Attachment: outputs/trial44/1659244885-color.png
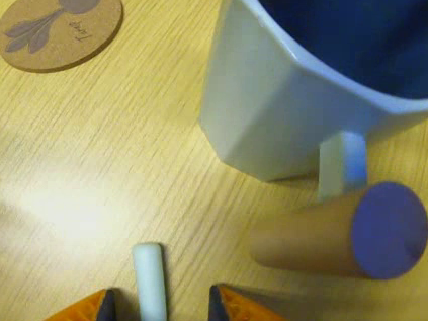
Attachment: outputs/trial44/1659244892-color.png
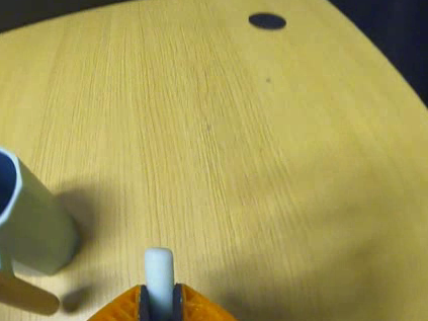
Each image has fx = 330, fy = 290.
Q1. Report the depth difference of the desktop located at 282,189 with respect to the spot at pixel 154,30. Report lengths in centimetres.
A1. about -16.2 cm

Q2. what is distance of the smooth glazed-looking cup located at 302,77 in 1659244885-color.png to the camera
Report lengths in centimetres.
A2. about 6.8 cm

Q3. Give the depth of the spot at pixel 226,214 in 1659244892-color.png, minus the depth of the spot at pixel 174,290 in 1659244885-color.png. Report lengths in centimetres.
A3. 12.4 cm

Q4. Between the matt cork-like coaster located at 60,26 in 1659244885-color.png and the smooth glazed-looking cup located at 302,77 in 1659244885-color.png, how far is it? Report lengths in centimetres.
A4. about 16.7 cm

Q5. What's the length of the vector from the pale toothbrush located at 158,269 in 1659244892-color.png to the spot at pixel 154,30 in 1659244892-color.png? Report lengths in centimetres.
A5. about 41.5 cm

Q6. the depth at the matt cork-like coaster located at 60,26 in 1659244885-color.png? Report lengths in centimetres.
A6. about 16.7 cm

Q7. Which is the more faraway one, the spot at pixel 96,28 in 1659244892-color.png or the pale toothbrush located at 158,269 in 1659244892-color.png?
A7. the spot at pixel 96,28 in 1659244892-color.png

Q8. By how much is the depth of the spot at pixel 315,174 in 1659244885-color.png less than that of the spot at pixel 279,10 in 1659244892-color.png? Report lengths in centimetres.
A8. 31.3 cm

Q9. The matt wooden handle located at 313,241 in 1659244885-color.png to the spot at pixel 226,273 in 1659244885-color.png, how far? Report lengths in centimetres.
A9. about 8.7 cm

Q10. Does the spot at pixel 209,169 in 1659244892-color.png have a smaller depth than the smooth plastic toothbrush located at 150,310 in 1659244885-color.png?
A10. no

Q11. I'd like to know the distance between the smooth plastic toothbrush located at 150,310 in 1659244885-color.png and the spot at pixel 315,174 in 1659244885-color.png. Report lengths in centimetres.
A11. about 11.1 cm

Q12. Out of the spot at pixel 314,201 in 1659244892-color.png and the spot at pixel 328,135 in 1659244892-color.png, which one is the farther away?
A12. the spot at pixel 328,135 in 1659244892-color.png

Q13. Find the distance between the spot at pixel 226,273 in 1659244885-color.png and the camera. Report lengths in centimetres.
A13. about 14.6 cm

